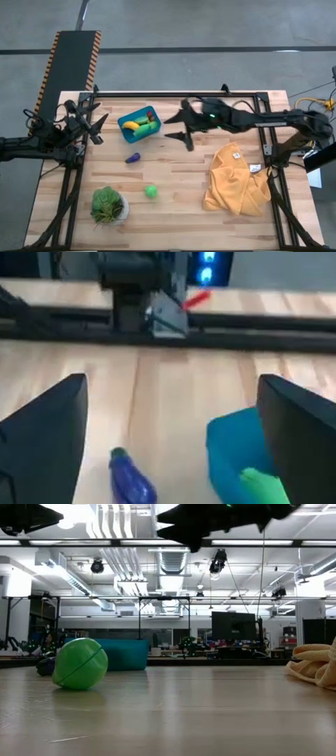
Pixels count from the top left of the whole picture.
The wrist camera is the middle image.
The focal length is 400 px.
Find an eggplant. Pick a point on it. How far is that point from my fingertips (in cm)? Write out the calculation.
Where the fingertips would meet: at (184, 391), depth ≈ 10.9 cm
Eggplant: at (132, 480), depth ≈ 36.4 cm
Ahead = object depth − fingertip depth = 36.4 − 10.9 = 25.5 cm
Right of the fingertips ≈ -2.3 cm
Down from the fingertips ≈ 12.5 cm
Total distance = √(ahead² + right² + down²) = √(25.5² + (-2.3)² + 12.5²) = 28.5 cm
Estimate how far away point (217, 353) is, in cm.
57.3
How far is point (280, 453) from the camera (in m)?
0.093
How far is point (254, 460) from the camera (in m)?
0.418
